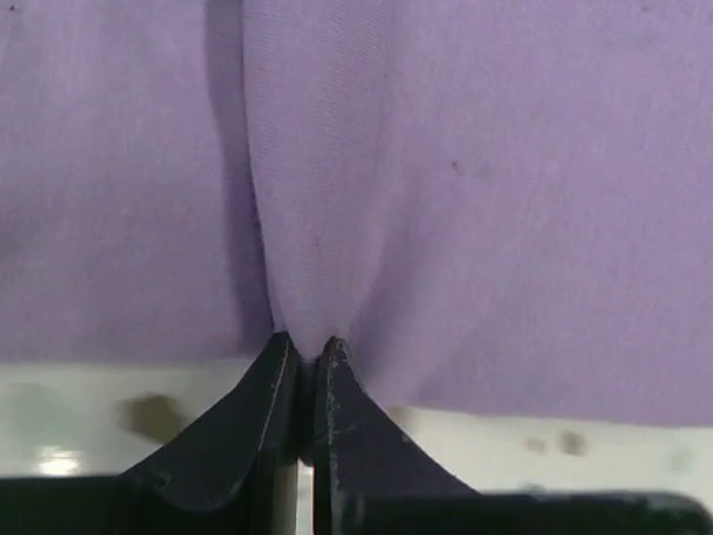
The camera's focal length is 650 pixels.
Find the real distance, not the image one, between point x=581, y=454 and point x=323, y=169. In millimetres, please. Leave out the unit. 120
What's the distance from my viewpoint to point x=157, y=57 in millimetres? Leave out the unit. 135
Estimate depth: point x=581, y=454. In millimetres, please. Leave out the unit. 196
